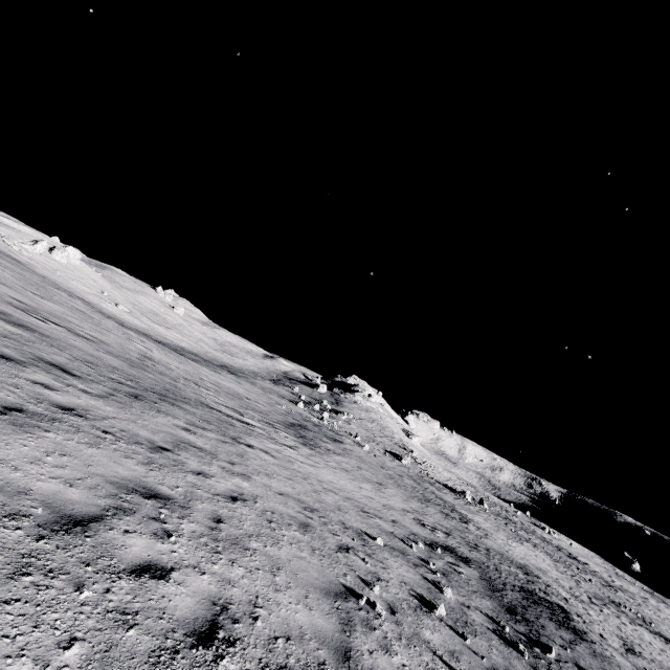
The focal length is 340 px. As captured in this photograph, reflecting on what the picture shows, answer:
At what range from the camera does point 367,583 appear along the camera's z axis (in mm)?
7648

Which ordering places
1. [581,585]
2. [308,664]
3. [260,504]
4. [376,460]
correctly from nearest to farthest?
1. [308,664]
2. [260,504]
3. [581,585]
4. [376,460]

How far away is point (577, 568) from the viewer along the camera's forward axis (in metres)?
38.2

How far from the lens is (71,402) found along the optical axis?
25.4ft

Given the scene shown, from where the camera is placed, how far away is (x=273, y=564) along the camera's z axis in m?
6.08

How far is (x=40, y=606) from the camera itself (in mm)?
2998

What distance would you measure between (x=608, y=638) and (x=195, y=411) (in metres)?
21.7

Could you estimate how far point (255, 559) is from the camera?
5910 mm

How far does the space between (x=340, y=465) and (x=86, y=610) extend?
2079 centimetres

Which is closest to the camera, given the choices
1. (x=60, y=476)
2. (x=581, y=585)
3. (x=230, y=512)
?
(x=60, y=476)

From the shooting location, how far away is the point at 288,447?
18703 mm

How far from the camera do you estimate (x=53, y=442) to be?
5668mm

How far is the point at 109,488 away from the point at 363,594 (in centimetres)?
542

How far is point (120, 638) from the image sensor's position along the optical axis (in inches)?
125

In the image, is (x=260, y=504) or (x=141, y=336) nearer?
(x=260, y=504)

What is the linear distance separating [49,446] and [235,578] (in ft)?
12.1

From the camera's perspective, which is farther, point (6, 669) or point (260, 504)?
point (260, 504)

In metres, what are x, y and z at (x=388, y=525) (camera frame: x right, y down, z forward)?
(2.30, 8.10, 14.27)

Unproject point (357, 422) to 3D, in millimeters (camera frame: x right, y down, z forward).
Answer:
(5291, 20549, 78750)

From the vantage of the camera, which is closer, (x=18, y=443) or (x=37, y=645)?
(x=37, y=645)

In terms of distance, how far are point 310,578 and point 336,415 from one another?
71708 millimetres

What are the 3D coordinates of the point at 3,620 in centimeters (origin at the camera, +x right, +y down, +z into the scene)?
(-269, 232, 272)

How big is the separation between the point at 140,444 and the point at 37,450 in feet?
8.97
